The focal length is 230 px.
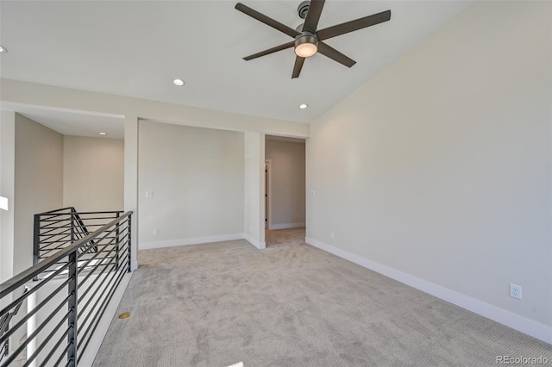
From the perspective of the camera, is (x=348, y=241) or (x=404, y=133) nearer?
(x=404, y=133)

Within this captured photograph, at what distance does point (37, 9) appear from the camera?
2.11m

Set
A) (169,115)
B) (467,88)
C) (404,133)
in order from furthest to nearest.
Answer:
1. (169,115)
2. (404,133)
3. (467,88)

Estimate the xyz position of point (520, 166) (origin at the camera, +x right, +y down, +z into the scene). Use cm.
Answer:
(226, -16, 211)

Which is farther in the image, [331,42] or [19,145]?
[19,145]

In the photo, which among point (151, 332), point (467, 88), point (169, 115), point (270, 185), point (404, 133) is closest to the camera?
point (151, 332)

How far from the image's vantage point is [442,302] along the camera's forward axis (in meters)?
2.57

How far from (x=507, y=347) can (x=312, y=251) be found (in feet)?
9.37

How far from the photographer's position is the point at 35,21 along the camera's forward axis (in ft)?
7.22

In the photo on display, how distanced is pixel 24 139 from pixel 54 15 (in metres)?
2.99

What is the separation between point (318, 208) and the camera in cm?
475

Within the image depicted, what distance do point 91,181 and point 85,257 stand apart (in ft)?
5.87

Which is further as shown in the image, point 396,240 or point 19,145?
point 19,145

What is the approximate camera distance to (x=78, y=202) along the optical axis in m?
5.35

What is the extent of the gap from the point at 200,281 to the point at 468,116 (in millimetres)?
3783

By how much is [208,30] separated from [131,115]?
1.85 m

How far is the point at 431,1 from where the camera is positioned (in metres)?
2.42

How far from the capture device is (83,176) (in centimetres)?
539

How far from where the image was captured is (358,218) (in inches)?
150

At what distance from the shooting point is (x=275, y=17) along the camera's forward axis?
2418 mm

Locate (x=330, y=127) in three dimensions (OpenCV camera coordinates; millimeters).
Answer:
(1061, -1078, 4418)

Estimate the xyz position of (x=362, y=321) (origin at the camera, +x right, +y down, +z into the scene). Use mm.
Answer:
(837, 1336, 2201)

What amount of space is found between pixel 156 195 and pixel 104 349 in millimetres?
3325
